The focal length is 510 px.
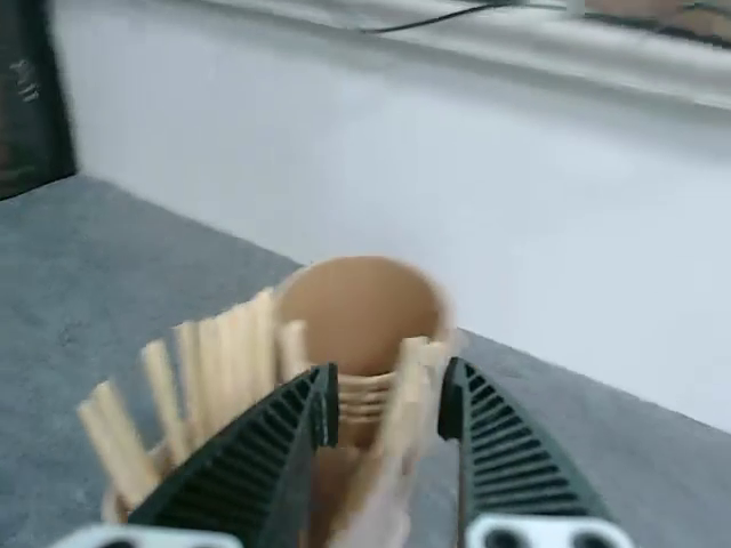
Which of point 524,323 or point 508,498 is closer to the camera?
point 508,498

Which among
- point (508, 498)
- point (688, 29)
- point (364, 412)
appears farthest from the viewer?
point (688, 29)

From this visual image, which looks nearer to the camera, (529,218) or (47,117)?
(529,218)

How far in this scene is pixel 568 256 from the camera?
0.405 metres

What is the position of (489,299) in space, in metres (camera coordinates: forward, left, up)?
(0.456, -0.099, -0.022)

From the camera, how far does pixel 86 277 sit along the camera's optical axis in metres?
0.475

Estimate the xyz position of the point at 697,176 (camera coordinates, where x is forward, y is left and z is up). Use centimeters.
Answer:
(33.8, -20.8, 6.4)

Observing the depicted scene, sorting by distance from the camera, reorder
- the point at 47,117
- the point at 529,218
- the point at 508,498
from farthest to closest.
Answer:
the point at 47,117, the point at 529,218, the point at 508,498

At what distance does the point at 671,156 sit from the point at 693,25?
83 mm

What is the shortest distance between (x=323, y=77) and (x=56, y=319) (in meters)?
0.300

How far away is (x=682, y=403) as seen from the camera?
0.416 m

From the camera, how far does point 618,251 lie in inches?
15.16

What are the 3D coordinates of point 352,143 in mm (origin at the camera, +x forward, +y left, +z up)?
(449, 22, 115)

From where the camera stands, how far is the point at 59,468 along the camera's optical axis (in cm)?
32.3

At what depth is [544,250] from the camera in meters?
0.411

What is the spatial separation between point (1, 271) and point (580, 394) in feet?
1.712

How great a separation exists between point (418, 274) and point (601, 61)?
195 mm

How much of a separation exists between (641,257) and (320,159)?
0.279 m

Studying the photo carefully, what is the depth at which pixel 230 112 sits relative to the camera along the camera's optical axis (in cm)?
49.5

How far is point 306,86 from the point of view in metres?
0.444

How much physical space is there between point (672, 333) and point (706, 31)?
0.706ft

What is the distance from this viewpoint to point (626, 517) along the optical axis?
0.338m

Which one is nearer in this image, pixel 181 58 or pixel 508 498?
pixel 508 498
